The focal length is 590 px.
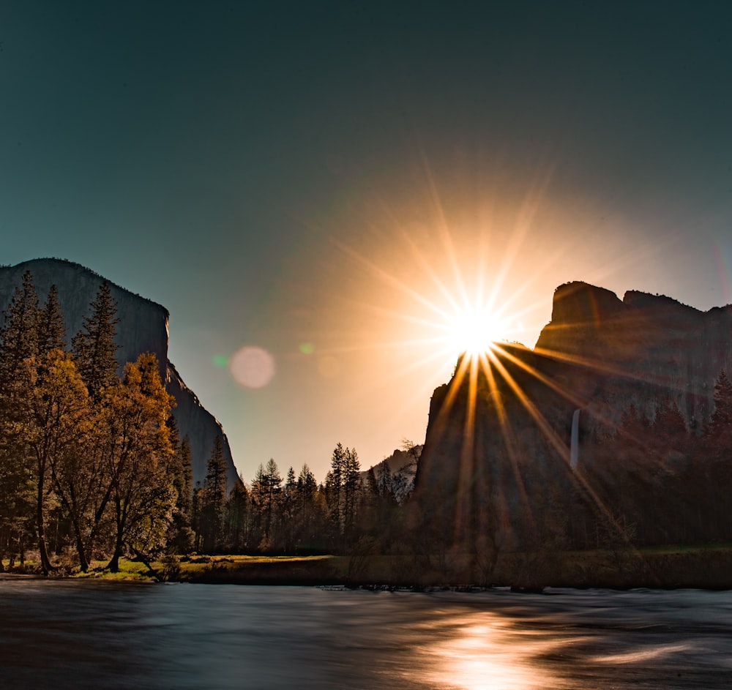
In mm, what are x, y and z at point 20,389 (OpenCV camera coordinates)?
(-24147, 3117, 41250)

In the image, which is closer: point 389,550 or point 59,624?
point 59,624

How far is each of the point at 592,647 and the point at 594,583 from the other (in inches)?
1357

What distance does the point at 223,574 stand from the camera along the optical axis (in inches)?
1885

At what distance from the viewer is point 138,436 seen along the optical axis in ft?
143

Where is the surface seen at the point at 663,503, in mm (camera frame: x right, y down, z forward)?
(37676, 20020, 74812)

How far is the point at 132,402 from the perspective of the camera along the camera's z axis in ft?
144

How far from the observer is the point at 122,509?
151ft

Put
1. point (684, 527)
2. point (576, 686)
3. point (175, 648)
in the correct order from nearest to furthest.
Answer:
point (576, 686), point (175, 648), point (684, 527)

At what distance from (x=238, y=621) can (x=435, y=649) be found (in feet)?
31.5

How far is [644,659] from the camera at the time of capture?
15.6 meters

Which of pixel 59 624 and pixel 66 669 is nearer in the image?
pixel 66 669

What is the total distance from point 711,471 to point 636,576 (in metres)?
35.3

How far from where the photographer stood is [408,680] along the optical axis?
42.0 ft

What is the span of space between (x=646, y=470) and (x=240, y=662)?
74829 mm

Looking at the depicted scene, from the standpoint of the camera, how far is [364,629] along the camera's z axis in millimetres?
22234

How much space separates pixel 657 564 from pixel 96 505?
46177mm

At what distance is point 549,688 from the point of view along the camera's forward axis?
12.1 meters

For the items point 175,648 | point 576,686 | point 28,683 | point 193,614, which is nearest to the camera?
point 28,683

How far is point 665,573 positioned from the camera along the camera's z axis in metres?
49.0

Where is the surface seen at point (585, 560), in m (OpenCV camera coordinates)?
(19.31, 18.89, 51.88)

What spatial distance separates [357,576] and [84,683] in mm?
40479

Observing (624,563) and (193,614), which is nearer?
(193,614)
